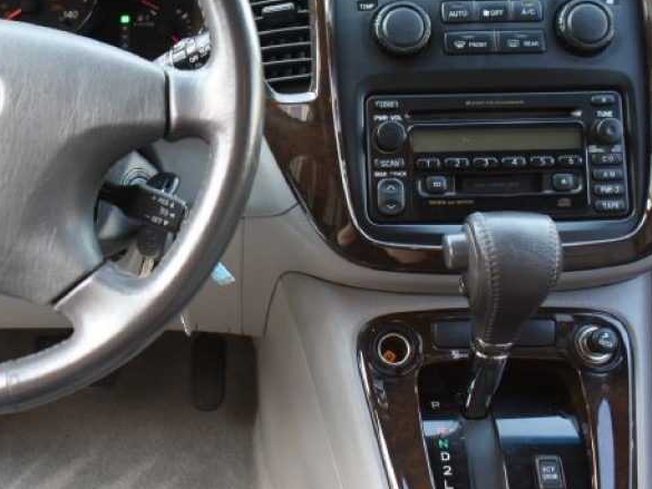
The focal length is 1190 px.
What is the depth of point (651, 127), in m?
0.943
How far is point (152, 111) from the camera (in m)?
0.747
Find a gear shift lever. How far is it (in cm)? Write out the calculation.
Position in the image: (500, 287)
Edges: (476, 418), (514, 213)
Span in pixels = √((514 − 476)² + (418 − 213)²) = 208 px
True span ≈ 14.7 cm
Distance = focal length × true span ÷ span in pixels = 1190 × 14.7 ÷ 208 = 84.1 cm
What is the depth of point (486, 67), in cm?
93.3
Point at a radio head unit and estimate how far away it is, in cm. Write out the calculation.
Position in the image: (496, 155)
Edges: (366, 155), (626, 155)
Span in pixels = 626 − 366 = 260 px
True span ≈ 20.5 cm
Distance = focal length × true span ÷ span in pixels = 1190 × 20.5 ÷ 260 = 93.8 cm
